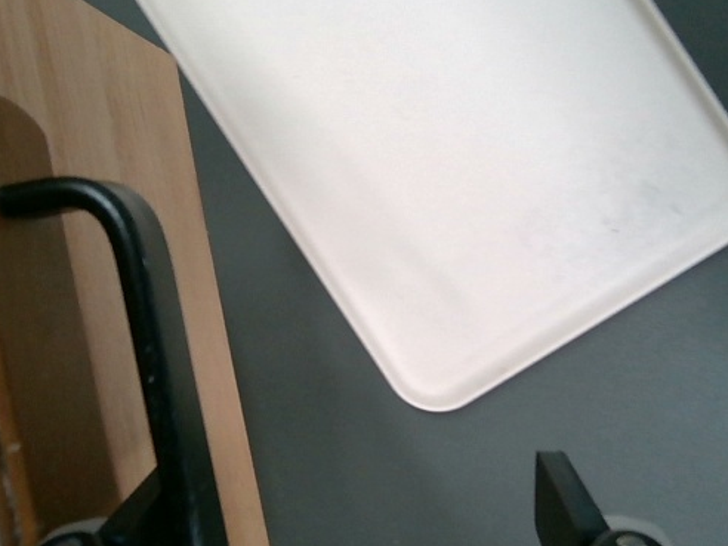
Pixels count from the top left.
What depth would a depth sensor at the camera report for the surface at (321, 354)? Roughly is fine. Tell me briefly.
Maybe 41 cm.
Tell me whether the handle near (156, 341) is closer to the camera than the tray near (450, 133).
yes
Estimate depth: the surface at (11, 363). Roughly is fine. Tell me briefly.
13 cm or so.
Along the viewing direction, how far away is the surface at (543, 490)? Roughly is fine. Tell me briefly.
Somewhere near 13 cm.
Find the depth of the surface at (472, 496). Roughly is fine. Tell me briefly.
40 cm.
